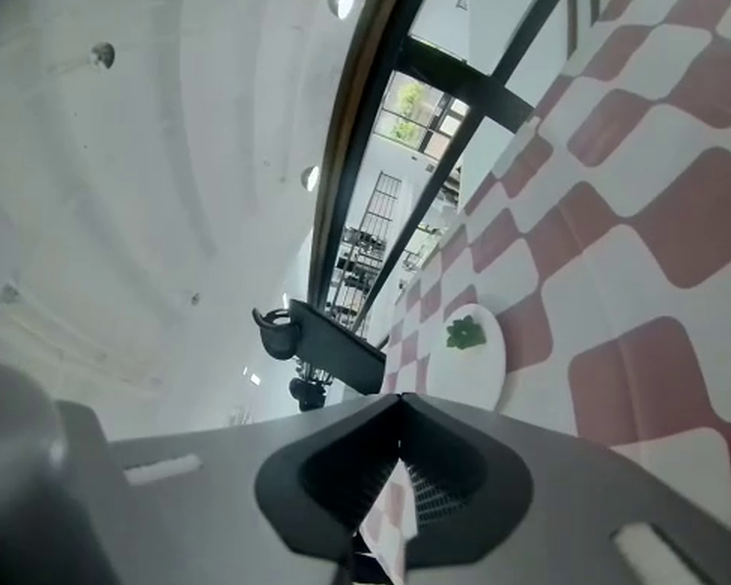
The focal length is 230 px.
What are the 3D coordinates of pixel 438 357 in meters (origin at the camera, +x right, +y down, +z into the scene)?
(0.108, 0.099, 0.325)

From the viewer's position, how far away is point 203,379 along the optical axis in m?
3.92

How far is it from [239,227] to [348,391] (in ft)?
14.49

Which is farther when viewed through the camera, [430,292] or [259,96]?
[259,96]

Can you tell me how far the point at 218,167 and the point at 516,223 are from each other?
4.58 metres

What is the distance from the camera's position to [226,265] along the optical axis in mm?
4092

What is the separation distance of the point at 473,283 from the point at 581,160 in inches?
7.80

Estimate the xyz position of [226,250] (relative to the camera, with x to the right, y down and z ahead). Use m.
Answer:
(-2.649, -0.777, 4.082)

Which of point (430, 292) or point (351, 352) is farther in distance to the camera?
point (351, 352)

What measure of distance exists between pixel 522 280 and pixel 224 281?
4.82 m

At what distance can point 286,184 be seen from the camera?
17.068 ft

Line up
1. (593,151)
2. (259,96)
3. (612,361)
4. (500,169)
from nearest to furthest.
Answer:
(612,361), (593,151), (500,169), (259,96)

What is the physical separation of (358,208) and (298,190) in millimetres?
1650

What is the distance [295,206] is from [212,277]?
2.86 metres

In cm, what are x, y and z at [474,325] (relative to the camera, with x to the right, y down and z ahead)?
(12.5, 3.9, 24.3)

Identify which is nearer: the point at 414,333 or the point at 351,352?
the point at 414,333

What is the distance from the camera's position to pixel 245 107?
10.161ft

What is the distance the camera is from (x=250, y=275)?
472.3 cm

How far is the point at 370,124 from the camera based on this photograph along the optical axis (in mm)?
378

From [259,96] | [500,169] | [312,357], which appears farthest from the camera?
[259,96]

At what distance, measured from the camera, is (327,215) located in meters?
0.57

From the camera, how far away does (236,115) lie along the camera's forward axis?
10.012ft

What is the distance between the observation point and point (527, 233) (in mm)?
203
